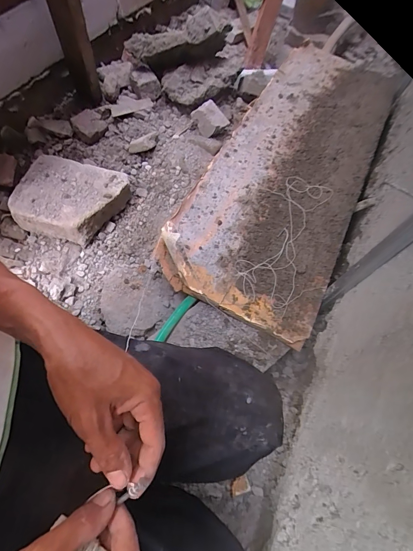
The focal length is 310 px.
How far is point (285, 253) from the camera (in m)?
0.724
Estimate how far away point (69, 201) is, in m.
0.747
